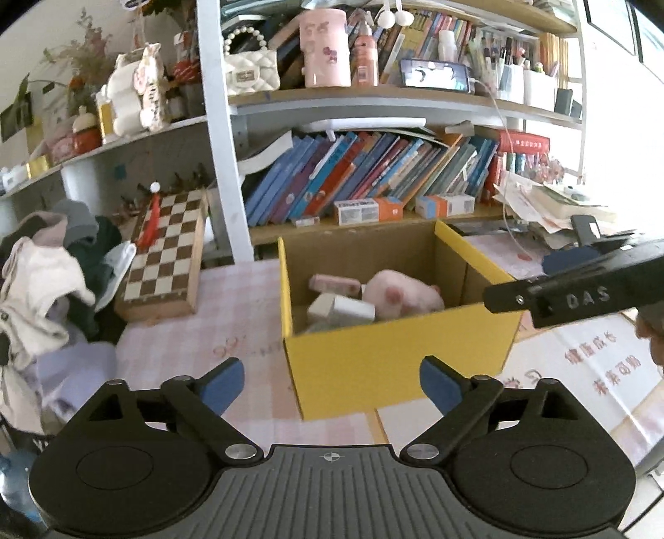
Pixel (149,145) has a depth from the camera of 69.5 centimeters.
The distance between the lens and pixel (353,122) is 48.6 centimeters.
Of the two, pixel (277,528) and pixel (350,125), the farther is pixel (350,125).
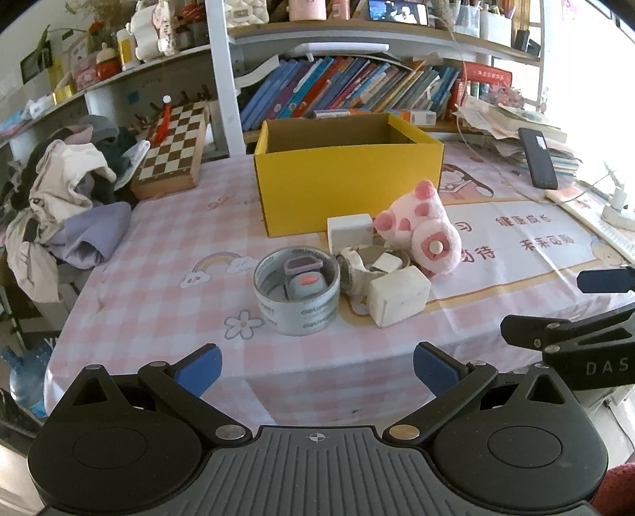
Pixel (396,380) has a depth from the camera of 25.4 centimeters.
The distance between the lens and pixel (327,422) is 27.6 centimeters.
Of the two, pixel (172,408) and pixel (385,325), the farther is pixel (385,325).
